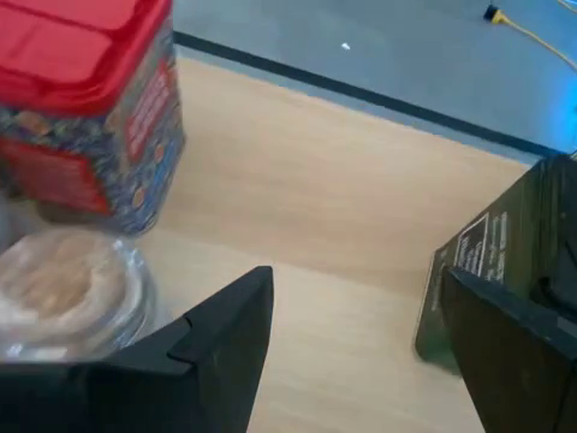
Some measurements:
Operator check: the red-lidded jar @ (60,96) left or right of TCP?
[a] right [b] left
b
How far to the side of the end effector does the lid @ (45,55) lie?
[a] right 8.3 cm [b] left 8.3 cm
b
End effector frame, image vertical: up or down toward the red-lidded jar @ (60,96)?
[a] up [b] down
a
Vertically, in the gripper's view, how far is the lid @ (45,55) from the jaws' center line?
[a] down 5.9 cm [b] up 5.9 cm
b
